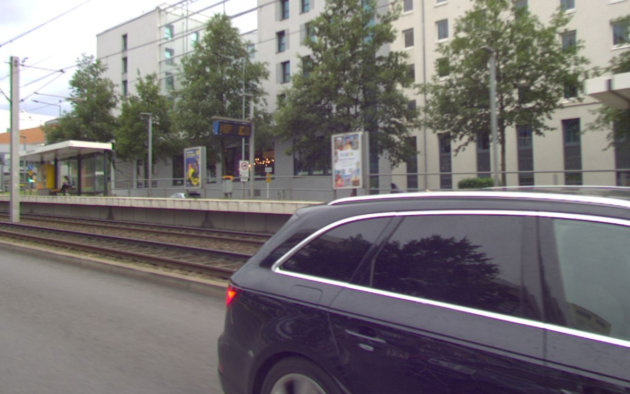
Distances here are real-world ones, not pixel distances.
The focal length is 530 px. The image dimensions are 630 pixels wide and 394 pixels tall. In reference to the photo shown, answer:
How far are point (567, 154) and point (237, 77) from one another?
79.4 feet

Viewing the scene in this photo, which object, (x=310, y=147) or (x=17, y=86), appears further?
(x=310, y=147)

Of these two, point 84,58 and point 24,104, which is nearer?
point 24,104

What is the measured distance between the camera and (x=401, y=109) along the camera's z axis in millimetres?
32213

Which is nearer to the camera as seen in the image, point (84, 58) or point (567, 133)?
point (567, 133)

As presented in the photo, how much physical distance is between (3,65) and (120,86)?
4447 centimetres

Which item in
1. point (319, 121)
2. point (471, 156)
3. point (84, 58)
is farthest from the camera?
point (84, 58)

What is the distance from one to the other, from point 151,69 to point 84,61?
280 inches

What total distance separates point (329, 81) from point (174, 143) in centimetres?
2518

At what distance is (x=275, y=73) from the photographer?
48.4m

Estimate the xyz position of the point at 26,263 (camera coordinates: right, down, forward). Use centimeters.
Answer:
(-540, 120, 1026)

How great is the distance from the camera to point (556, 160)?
104 ft

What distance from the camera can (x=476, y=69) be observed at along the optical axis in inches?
1147

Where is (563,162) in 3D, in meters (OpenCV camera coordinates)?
(15.18, -2.05, 31.67)

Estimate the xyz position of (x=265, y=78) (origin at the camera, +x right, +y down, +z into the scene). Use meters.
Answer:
(-4.20, -9.72, 44.55)

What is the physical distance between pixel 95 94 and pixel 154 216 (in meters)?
41.9

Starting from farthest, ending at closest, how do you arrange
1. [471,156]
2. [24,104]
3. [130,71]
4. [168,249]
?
[130,71], [471,156], [24,104], [168,249]

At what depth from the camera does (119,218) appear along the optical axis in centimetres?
2630

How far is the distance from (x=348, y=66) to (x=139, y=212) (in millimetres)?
14242

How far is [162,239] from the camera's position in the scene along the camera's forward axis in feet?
55.3

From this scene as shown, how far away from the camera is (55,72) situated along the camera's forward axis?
26.3 metres

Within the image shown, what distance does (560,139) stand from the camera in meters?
31.6

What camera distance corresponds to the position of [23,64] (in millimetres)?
24081
